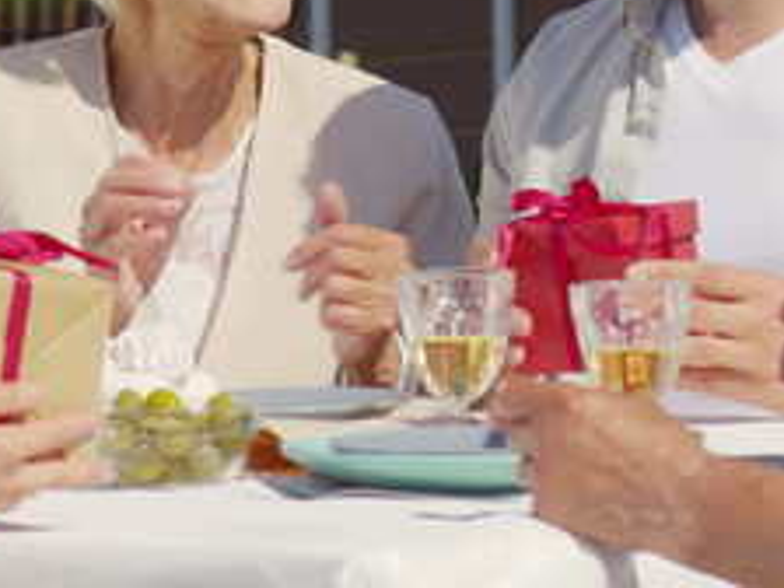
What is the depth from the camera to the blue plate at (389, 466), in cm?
272.3
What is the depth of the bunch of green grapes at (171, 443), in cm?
283.6
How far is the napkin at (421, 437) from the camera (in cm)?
288.7
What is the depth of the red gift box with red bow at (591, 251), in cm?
318.6
